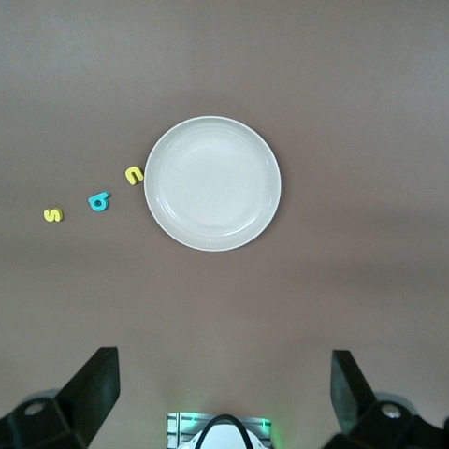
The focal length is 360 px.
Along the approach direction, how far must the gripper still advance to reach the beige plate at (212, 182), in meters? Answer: 0.394
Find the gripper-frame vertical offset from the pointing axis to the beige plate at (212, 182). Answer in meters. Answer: 0.080 up
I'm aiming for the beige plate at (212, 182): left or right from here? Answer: left
